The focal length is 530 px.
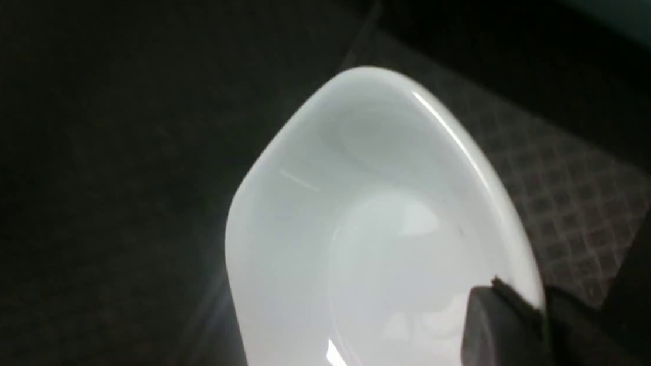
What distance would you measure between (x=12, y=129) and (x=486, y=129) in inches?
8.58

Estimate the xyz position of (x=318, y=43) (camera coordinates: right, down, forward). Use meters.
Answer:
(-0.003, -0.064, 0.242)

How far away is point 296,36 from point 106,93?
9.1 cm

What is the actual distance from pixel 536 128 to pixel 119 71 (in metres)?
0.191

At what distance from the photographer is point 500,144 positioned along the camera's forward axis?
0.241 m

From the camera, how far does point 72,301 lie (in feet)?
0.806

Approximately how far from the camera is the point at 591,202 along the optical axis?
0.240m

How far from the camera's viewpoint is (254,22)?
243 mm

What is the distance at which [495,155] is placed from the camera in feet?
0.792

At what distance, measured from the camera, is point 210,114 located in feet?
0.801

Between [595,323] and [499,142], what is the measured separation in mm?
159

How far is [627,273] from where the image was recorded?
23.7 cm

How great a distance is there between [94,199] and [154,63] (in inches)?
2.71

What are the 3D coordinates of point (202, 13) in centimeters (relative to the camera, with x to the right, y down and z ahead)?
(-5.6, -7.8, 24.3)

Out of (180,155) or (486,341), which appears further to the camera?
(180,155)

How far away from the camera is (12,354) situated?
24.6 cm

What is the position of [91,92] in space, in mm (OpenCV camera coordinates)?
(-108, -42, 245)

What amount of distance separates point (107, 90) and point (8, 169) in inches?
2.32

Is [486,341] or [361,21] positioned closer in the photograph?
[486,341]

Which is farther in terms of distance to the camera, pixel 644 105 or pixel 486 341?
pixel 644 105

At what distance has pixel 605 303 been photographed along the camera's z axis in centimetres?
23.9
